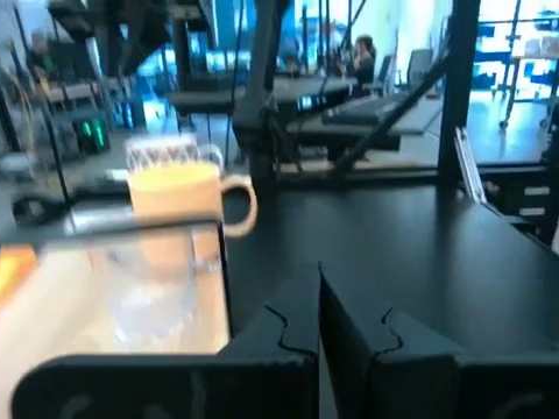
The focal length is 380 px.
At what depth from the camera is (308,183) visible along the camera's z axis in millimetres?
759

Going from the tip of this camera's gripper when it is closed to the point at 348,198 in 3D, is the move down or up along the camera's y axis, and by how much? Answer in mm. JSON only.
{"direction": "up", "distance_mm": 40}

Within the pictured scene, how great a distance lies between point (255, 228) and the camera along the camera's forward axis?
1.869 ft

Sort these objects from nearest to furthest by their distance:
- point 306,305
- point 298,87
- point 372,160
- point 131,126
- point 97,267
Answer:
point 306,305 → point 97,267 → point 372,160 → point 298,87 → point 131,126

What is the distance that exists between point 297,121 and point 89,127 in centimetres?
432.3

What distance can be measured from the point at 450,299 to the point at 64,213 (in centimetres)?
62.7

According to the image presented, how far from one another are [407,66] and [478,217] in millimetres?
4192

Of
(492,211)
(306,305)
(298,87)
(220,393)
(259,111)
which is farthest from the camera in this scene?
(298,87)

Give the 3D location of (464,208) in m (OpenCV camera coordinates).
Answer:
(0.300, -0.001, 0.607)

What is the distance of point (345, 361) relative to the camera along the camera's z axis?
0.076 metres

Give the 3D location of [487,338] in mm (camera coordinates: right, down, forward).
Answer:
(186, 115, 331)

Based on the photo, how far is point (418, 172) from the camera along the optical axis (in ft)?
2.537

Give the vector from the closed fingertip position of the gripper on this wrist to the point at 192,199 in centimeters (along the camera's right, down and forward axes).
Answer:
(-9.0, -2.9, 23.5)

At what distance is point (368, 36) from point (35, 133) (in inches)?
145.42

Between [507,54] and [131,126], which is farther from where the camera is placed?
[131,126]

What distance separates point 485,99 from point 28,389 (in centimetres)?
548.1

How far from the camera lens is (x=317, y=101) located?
4.100ft

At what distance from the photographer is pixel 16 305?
0.339 m

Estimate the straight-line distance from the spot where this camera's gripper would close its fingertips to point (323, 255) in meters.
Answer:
0.379

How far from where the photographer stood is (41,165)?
13.093 ft

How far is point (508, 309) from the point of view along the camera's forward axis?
365 millimetres

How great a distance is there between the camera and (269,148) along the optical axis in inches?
27.97

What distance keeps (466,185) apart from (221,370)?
72.8 cm

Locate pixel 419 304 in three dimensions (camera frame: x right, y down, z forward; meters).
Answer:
(0.143, 0.097, 0.381)

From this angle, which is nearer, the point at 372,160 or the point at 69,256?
the point at 69,256

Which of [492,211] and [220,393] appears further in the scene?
[492,211]

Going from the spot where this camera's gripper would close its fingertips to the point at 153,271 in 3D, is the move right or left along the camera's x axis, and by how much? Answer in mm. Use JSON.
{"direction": "left", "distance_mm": 98}
